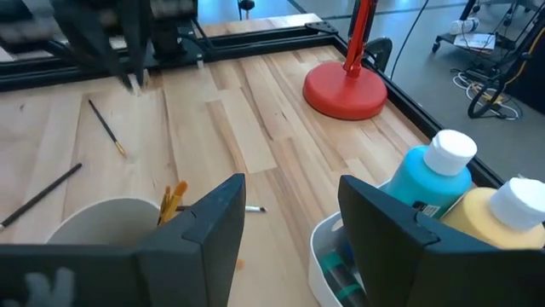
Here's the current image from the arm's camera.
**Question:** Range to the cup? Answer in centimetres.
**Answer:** 21.4 centimetres

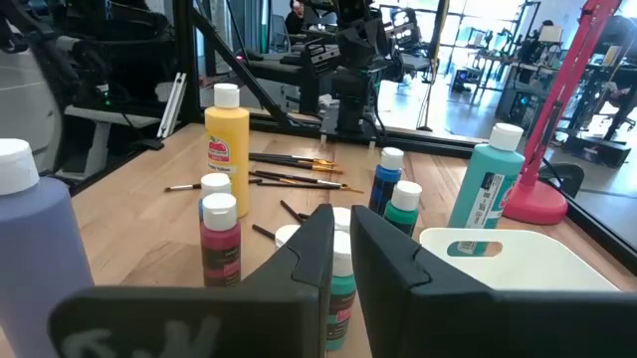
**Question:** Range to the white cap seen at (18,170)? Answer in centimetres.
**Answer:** 16.8 centimetres

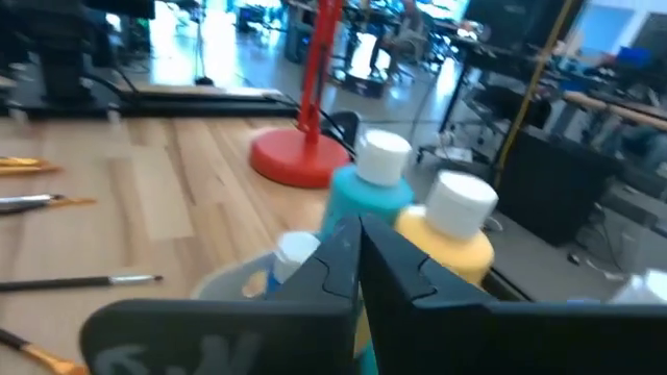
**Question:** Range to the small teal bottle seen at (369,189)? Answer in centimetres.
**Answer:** 18.6 centimetres

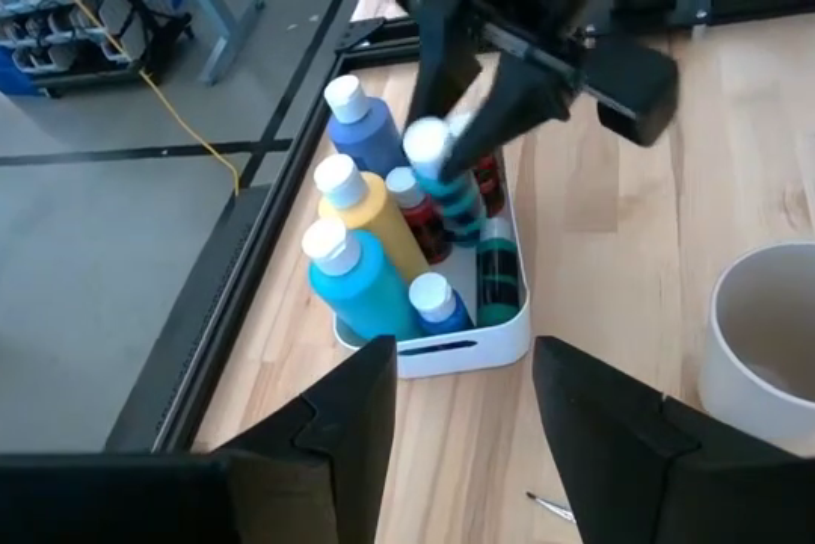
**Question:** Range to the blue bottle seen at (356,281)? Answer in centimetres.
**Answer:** 28.6 centimetres

